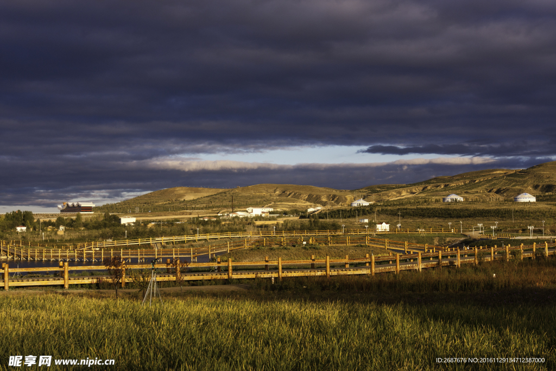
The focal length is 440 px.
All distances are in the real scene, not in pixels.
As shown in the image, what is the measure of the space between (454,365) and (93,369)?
588cm

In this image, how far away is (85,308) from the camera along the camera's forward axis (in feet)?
39.1

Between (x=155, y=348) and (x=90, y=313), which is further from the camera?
(x=90, y=313)

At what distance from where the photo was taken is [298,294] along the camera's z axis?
18.2 m

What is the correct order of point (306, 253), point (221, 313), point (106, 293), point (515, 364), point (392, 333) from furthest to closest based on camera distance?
point (306, 253) → point (106, 293) → point (221, 313) → point (392, 333) → point (515, 364)

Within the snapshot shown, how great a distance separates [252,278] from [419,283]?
8.77 meters

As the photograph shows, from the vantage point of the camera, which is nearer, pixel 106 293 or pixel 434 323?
pixel 434 323

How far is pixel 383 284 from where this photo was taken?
66.4 feet

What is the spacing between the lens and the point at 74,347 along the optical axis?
305 inches

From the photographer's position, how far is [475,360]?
741 cm

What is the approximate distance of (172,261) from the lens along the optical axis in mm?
25531

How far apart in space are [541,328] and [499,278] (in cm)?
1186

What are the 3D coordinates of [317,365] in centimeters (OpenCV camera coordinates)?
(65, 295, 714)

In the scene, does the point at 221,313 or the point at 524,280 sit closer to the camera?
the point at 221,313

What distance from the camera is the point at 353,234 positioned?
7319 centimetres

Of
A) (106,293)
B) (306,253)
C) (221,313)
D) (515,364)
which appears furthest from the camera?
(306,253)

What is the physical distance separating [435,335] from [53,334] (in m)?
7.62

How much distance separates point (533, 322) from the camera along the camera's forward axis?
9914mm

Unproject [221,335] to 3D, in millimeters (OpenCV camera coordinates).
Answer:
(-1101, 2947, 8547)

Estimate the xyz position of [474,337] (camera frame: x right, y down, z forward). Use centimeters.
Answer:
(380, 293, 844)

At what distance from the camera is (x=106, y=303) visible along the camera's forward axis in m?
12.7

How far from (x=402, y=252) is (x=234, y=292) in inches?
1623

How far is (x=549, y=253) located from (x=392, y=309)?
3168 centimetres
